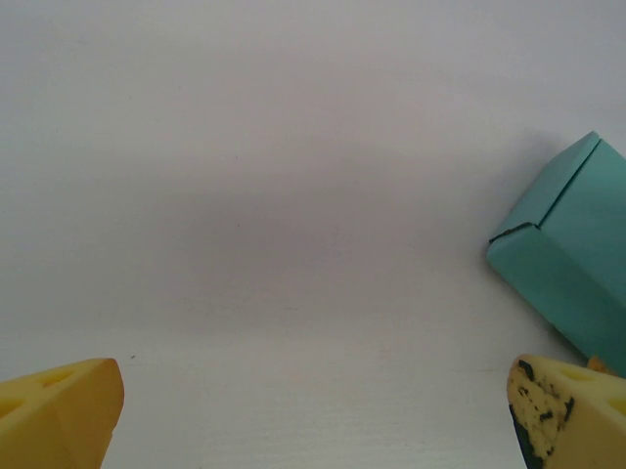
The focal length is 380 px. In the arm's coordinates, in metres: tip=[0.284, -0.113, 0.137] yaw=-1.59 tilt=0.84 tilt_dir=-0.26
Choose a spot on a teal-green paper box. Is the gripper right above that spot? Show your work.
Teal-green paper box: at (572, 265)
Going straight down, the gripper lands at: (257, 375)
Offset right in the picture ≈ 0.171 m
Offset up in the picture ≈ 0.058 m
Picture right, in the arm's axes = (cos(yaw), sin(yaw)) = (cos(-1.59), sin(-1.59)) = (-0.019, -1.000)
Picture up, in the arm's axes = (-sin(yaw), cos(yaw)) = (1.000, -0.019)
Move = offset right * picture right + offset up * picture up = 0.171 * (-0.019, -1.000) + 0.058 * (1.000, -0.019) = (0.055, -0.172) m
Goal = tip + move = (0.284, -0.113) + (0.055, -0.172) = (0.339, -0.285) m
Length of the move = sqrt(0.055^2 + (-0.172)^2) = 0.181 m
Lined up (within 0.02 m)? 0.181 >= 0.02, so no
